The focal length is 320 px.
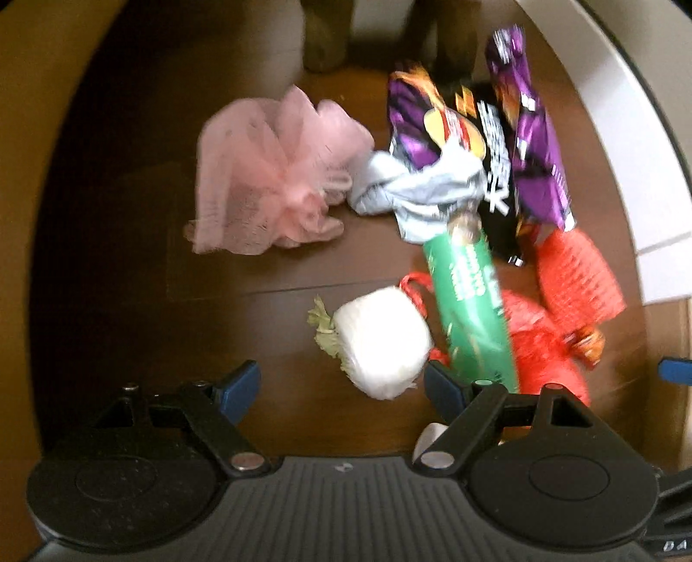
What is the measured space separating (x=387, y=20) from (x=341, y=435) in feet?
1.689

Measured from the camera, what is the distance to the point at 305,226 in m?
0.248

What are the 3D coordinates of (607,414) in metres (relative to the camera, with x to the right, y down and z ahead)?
(0.277, 0.131, 0.234)

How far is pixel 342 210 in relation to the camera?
29.6 cm

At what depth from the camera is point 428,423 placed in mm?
267

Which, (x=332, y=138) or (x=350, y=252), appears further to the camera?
(x=350, y=252)

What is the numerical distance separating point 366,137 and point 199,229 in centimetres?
13.6

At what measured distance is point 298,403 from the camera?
26.6 centimetres

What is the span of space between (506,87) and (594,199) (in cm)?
16.6

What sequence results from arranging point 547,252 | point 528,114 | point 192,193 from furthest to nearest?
1. point 192,193
2. point 547,252
3. point 528,114

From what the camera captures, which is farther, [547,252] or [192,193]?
[192,193]

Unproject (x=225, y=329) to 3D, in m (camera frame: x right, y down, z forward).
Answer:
(-0.105, 0.035, 0.275)

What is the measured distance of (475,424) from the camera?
0.236 feet

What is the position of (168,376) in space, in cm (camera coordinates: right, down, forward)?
(-16.5, 8.1, 26.7)

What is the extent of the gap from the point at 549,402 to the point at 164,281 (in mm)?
313

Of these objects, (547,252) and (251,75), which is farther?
(251,75)

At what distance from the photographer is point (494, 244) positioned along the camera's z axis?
285 mm

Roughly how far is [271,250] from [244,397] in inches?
7.56

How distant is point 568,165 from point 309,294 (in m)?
0.309

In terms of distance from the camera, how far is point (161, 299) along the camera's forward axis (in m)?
0.278

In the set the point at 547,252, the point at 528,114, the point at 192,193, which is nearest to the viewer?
the point at 528,114

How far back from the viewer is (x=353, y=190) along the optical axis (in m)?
0.276

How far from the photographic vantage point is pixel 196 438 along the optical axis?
68 mm
